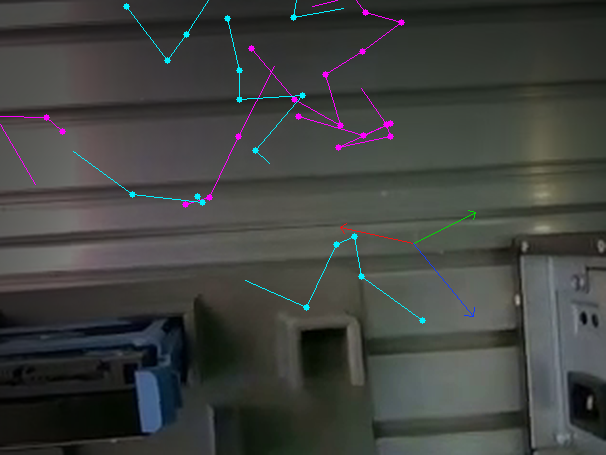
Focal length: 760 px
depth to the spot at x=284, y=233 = 37 centimetres
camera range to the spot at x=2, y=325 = 34 centimetres
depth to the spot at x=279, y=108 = 37 centimetres
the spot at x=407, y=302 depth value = 37 centimetres
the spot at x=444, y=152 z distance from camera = 38 centimetres
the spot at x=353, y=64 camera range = 37 centimetres
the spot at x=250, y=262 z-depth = 37 centimetres
